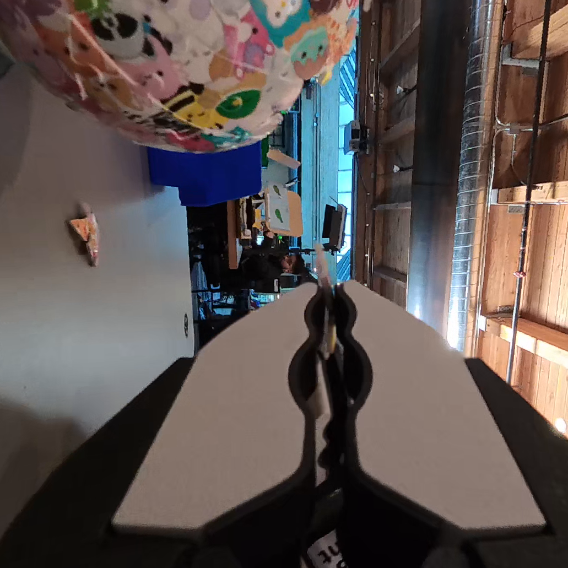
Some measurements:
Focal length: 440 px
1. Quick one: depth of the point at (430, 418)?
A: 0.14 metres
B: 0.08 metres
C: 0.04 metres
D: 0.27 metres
B
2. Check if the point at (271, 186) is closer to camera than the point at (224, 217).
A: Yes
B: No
B
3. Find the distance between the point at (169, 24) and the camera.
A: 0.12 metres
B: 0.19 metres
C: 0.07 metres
A
